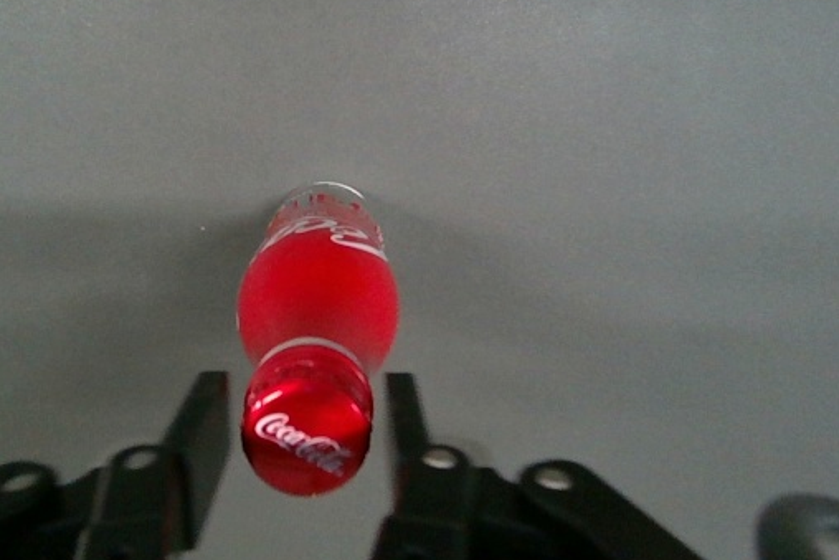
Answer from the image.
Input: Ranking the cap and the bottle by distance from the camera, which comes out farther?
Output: the bottle
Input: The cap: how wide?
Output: 2.6cm
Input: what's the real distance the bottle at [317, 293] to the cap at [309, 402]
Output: 5.1cm
